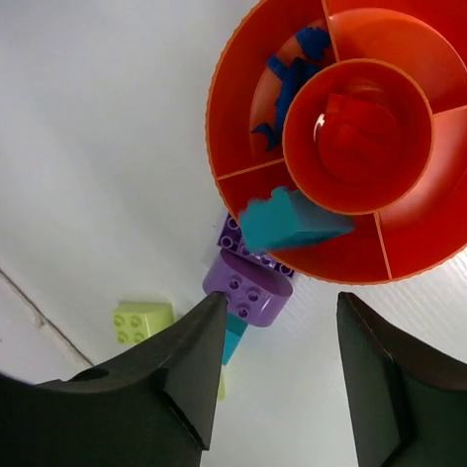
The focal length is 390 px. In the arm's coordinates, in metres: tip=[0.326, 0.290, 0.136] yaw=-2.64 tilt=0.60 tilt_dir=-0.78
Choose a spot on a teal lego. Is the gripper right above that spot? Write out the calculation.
Teal lego: at (286, 222)
Where the gripper would land: (306, 246)
Gap right in the picture ≈ -0.005 m
Gap up in the picture ≈ 0.021 m
Picture right, in the arm's axes = (cos(yaw), sin(yaw)) = (cos(-2.64), sin(-2.64)) = (-0.877, -0.481)
Picture up, in the arm's axes = (-sin(yaw), cos(yaw)) = (0.481, -0.877)
Move = gap right · picture right + gap up · picture up = -0.005 · (-0.877, -0.481) + 0.021 · (0.481, -0.877) = (0.014, -0.016) m
Target = tip + move = (0.326, 0.290) + (0.014, -0.016) = (0.340, 0.274) m
Distance to move = √(0.014² + (-0.016)²) = 0.021 m
Lined up (within 0.02 m)? 0.021 ≥ 0.02, so no
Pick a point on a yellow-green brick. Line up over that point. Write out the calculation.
Yellow-green brick: at (139, 321)
Where the gripper would land: (306, 246)
Gap right in the picture ≈ -0.149 m
Gap up in the picture ≈ -0.091 m
Picture right, in the arm's axes = (cos(yaw), sin(yaw)) = (cos(-2.64), sin(-2.64)) = (-0.877, -0.481)
Picture up, in the arm's axes = (-sin(yaw), cos(yaw)) = (0.481, -0.877)
Move = gap right · picture right + gap up · picture up = -0.149 · (-0.877, -0.481) + (-0.091) · (0.481, -0.877) = (0.087, 0.151) m
Target = tip + move = (0.326, 0.290) + (0.087, 0.151) = (0.413, 0.441) m
Distance to move = √(0.087² + 0.151²) = 0.174 m
Already lined up (within 0.02 m)? 0.174 ≥ 0.02, so no
